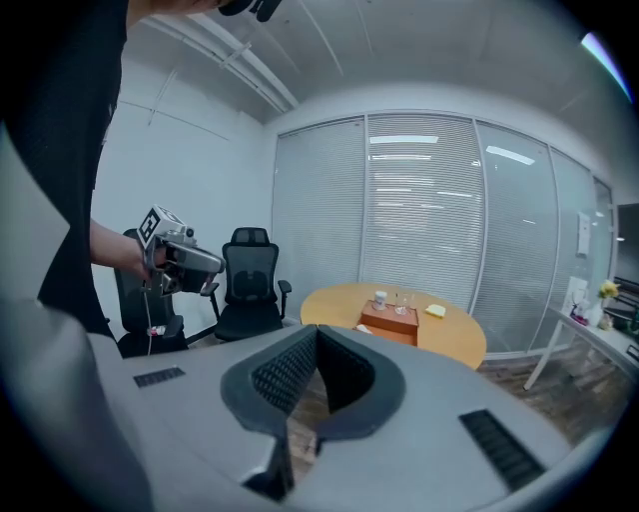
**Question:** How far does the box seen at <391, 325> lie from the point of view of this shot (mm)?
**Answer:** 564

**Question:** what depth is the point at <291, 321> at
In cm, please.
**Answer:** 177.6

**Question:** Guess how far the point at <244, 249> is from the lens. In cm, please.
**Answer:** 131.9

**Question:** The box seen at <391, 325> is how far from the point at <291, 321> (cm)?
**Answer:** 149.0

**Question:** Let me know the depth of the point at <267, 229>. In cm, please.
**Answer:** 178.3

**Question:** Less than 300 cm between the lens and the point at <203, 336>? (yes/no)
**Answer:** yes

